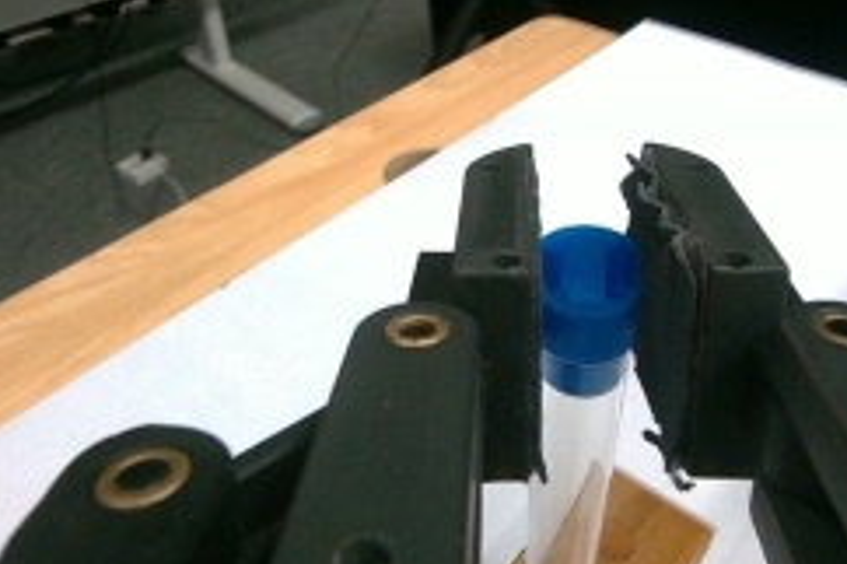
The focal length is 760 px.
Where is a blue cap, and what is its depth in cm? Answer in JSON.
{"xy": [589, 253], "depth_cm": 9.4}
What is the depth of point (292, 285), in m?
0.370
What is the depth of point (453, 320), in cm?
7.1
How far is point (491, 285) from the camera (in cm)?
7.5
